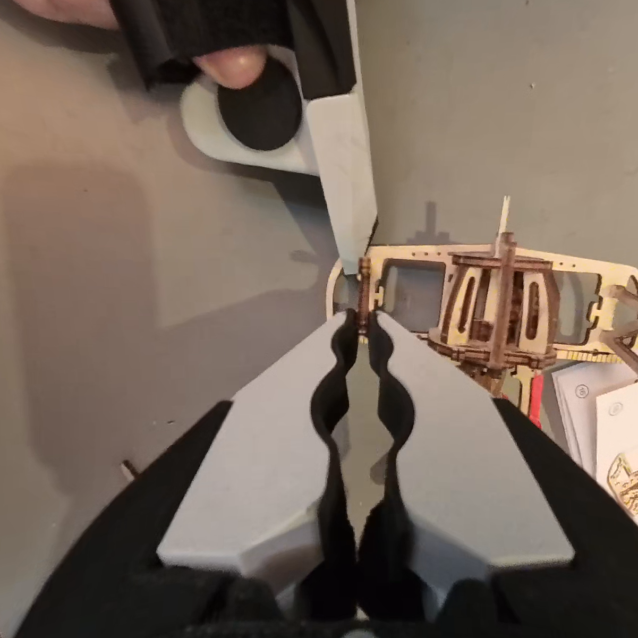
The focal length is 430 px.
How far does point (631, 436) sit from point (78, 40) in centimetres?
27.3

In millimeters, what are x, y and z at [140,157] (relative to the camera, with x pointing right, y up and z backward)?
(-68, 62, -185)

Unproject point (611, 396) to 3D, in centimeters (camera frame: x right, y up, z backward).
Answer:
(12.0, -3.2, -16.0)

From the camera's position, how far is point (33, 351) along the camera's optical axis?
186 mm

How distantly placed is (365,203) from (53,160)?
0.123m

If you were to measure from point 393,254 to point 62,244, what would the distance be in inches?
5.12

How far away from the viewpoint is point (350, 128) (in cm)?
13.3

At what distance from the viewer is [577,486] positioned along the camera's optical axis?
0.067m

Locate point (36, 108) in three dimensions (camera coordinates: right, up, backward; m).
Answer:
(-0.104, 0.077, -0.184)

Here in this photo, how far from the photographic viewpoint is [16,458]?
0.614 ft

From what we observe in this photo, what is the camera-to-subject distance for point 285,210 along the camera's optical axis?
187 mm

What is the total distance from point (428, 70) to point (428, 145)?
0.097 ft

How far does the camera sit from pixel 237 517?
69 millimetres

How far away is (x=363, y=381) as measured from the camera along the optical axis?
18.9 cm

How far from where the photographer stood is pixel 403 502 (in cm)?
6.8

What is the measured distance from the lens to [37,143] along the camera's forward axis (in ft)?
0.605

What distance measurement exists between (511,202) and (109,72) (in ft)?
0.554
